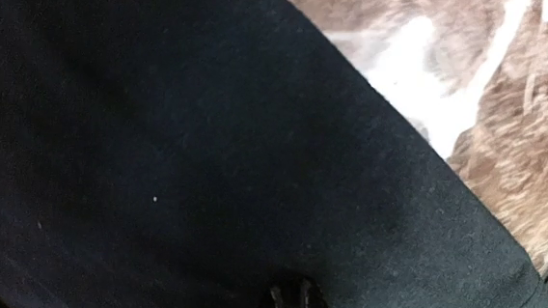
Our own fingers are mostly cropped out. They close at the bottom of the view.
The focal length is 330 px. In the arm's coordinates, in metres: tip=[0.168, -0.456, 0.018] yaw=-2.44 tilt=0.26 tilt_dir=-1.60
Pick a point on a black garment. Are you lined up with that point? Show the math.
Black garment: pixel (187, 149)
Going straight down, the gripper lands at: (292, 294)
Offset right in the image ~ -0.026 m
Offset up in the image ~ 0.050 m
Image right, in the arm's axes = (cos(yaw), sin(yaw)) = (cos(-2.44), sin(-2.44)) = (-0.764, -0.645)
Image up, in the arm's axes = (-sin(yaw), cos(yaw)) = (0.645, -0.764)
Move = offset right * image right + offset up * image up = -0.026 * (-0.764, -0.645) + 0.050 * (0.645, -0.764) = (0.052, -0.021) m
New position = tip + move = (0.168, -0.456) + (0.052, -0.021) = (0.220, -0.477) m
Distance to move = sqrt(0.052**2 + (-0.021)**2) = 0.056 m
Lined up (within 0.02 m)? 0.056 >= 0.02, so no
